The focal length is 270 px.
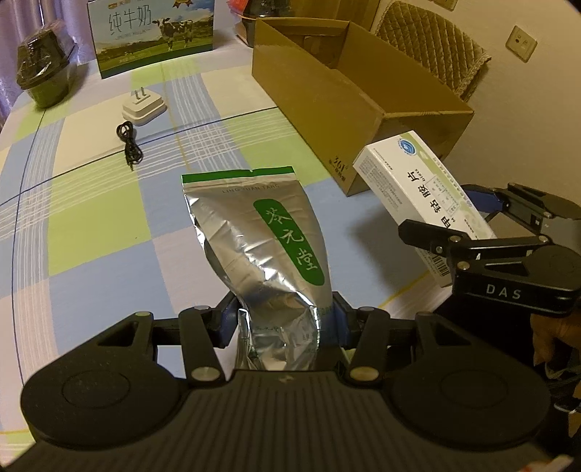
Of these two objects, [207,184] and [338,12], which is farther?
[338,12]

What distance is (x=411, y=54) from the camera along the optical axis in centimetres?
69.3

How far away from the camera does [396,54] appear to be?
0.377 metres

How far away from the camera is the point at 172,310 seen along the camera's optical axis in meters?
0.236

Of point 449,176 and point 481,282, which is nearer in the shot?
point 481,282

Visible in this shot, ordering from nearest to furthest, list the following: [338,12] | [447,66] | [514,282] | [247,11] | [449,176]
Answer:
[514,282], [449,176], [247,11], [447,66], [338,12]

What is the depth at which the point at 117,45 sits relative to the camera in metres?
0.384

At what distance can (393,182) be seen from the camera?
0.179 metres

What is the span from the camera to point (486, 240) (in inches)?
4.98

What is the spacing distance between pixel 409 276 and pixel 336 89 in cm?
23.0

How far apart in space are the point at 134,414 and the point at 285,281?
8.9 centimetres

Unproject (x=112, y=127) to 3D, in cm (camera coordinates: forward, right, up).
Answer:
(35.5, -28.4, 17.0)

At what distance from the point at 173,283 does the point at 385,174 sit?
21.6cm

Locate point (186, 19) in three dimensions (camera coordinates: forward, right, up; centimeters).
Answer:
(41.7, -21.1, 45.0)

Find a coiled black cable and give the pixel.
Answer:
(128,142)

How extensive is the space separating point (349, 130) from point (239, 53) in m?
0.420

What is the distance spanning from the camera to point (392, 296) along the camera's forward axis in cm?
27.7

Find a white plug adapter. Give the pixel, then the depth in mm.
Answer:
[144,108], 349 mm

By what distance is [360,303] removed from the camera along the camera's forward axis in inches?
10.55
